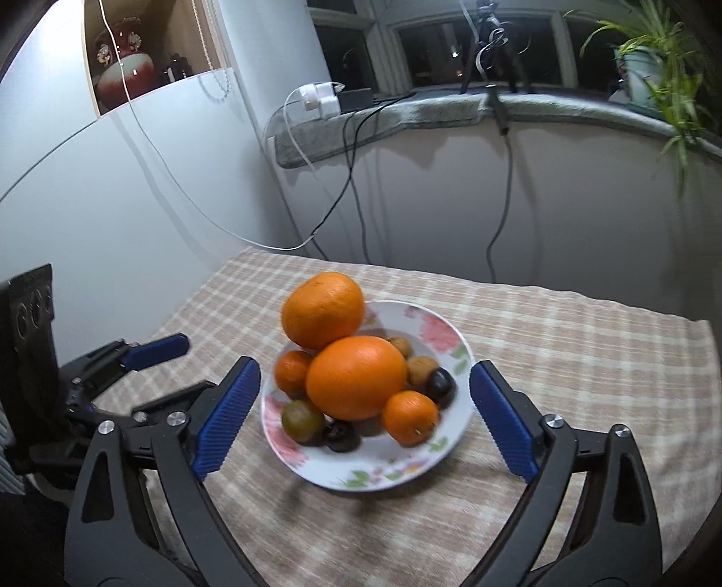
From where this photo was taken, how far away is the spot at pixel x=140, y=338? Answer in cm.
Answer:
About 37.6 cm
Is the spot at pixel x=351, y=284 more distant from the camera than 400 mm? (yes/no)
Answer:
No
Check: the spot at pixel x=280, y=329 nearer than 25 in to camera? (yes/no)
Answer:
Yes
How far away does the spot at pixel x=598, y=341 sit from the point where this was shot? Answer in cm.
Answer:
About 19.1 cm
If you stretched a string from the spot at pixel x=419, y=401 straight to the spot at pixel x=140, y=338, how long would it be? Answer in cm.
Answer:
About 48.9 cm
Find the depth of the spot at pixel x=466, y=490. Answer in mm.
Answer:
About 142 mm
